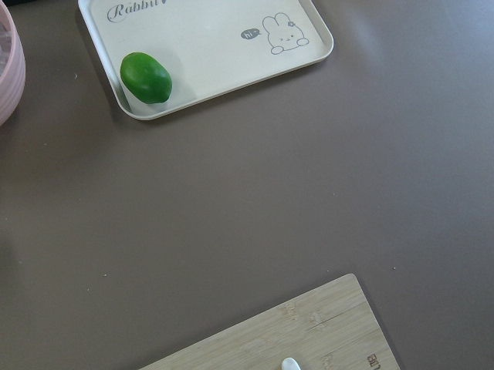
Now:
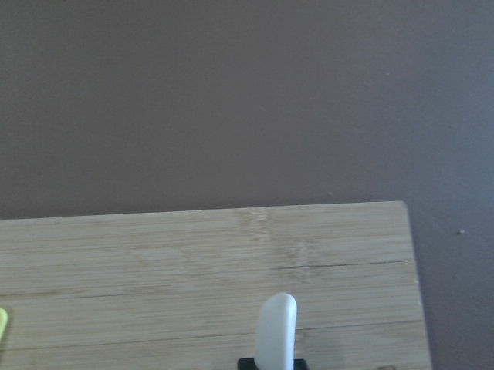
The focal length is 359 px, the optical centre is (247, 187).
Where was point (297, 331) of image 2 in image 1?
[326, 355]
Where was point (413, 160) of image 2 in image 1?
[351, 247]
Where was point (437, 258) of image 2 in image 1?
[376, 295]
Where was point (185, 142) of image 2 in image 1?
[238, 278]
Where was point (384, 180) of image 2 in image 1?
[341, 264]
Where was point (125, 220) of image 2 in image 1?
[229, 333]
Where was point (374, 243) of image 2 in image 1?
[346, 300]
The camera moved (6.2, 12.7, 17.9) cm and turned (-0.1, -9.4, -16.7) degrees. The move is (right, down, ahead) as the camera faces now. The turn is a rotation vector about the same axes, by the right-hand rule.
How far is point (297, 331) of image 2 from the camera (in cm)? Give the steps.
Same point in image 1: (326, 355)
Lens distortion: small
Corrected for the turn = (326, 355) rotated by (0.1, 9.4, 16.7) degrees = (335, 386)
Shift in y = 386 - 331 = 55 px
Pixels from centre = 386 - 187 = 199 px
Depth = (focal length * move down - pixels from centre * move ahead) / shift = (359 * 12.7 - 199 * 17.9) / 55 = (4559.3 - 3562.1) / 55 = 997.2 / 55 = 18.1 cm
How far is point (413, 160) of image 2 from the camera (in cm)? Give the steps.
Same point in image 1: (351, 247)
Lens distortion: small
Corrected for the turn = (351, 247) rotated by (0.1, 9.4, 16.7) degrees = (394, 288)
Shift in y = 288 - 160 = 128 px
Pixels from centre = 288 - 187 = 101 px
Depth = (focal length * move down - pixels from centre * move ahead) / shift = (359 * 12.7 - 101 * 17.9) / 128 = (4559.3 - 1807.9) / 128 = 2751.4 / 128 = 21.5 cm
